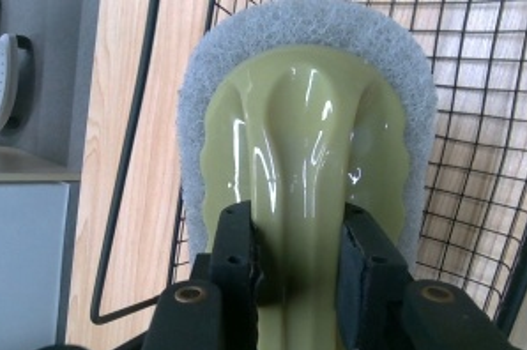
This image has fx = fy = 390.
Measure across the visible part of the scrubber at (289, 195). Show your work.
True size ~ 8.0 cm
Edges: (183, 185), (421, 209)
Apparent size = sqrt((421 - 183)**2 + (209 - 185)**2) = 239 px
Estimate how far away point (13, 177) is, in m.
1.20
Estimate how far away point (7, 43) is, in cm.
145.9
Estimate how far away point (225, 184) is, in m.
0.11
